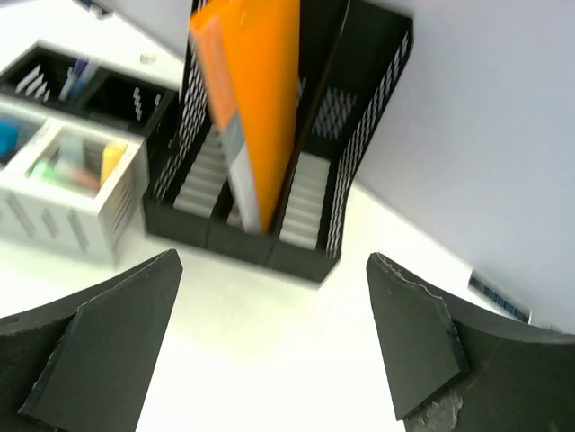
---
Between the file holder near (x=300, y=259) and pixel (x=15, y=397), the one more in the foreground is pixel (x=15, y=397).
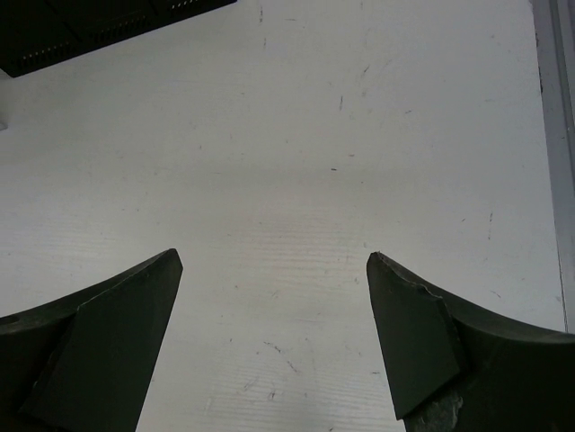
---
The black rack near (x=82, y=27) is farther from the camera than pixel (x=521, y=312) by 5.8 centimetres.
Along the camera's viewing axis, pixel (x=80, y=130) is 34.4 centimetres out.
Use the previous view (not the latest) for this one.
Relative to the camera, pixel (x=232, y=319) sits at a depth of 43.8 centimetres.
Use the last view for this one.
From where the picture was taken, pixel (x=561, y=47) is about 35.0 centimetres away.
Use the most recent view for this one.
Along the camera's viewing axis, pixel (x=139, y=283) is 11.1 centimetres out.
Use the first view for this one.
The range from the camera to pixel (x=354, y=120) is 57.1 centimetres.
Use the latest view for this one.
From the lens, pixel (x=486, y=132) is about 32.0 centimetres away.
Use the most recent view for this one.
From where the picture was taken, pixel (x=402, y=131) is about 32.5 centimetres away.
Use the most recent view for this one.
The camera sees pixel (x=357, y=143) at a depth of 32.4 centimetres.
